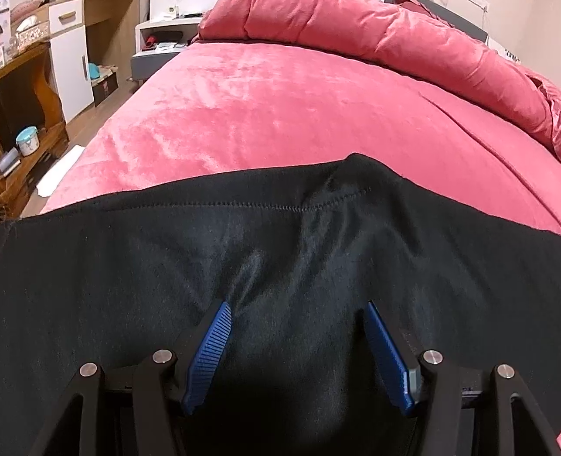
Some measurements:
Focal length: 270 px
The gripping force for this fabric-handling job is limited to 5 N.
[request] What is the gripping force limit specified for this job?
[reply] The gripping force limit is 5 N.
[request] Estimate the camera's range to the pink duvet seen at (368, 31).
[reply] Its depth is about 476 millimeters.
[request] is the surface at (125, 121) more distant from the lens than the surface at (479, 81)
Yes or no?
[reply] No
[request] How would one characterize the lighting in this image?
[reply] Bright and fairly even
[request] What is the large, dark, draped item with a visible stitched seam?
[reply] A piece of black fabric
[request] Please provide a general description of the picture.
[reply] A gripper with two blue-tipped fingers is positioned over black fabric lying on a padded pink surface, with wooden furniture and a white cabinet in the background.
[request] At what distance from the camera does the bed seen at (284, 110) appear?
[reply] Its depth is about 283 millimeters.
